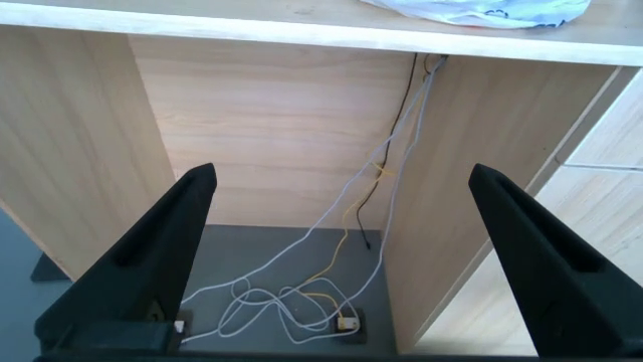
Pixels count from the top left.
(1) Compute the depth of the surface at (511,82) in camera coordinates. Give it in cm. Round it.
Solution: Around 56 centimeters.
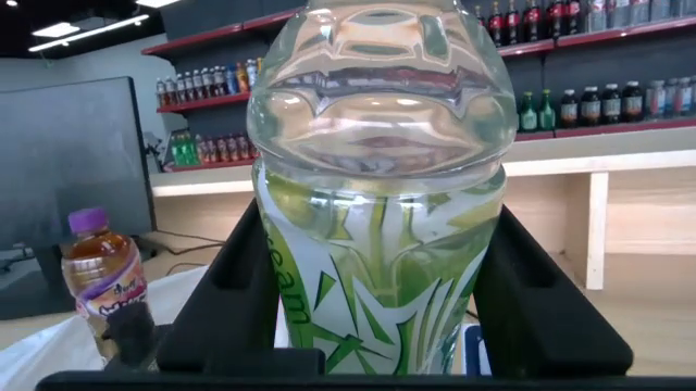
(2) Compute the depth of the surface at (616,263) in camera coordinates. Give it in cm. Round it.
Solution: Around 47 centimeters.
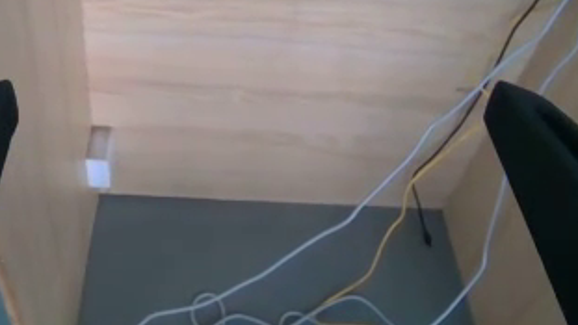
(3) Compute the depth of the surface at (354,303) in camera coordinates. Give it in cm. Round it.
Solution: Around 129 centimeters.
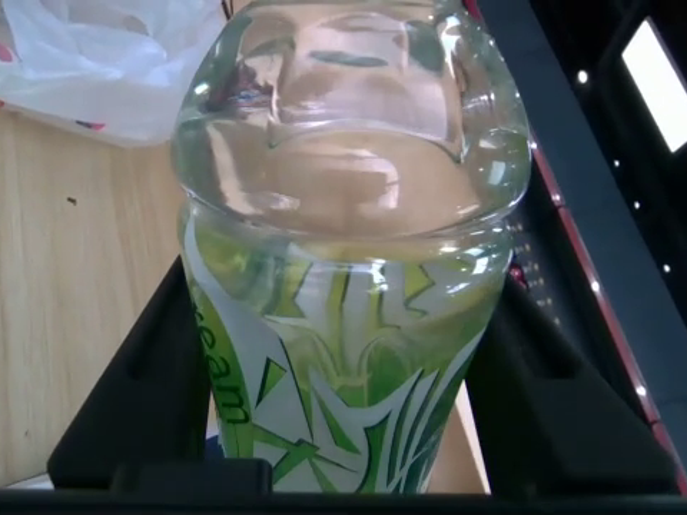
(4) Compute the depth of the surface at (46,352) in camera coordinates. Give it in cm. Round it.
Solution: Around 18 centimeters.
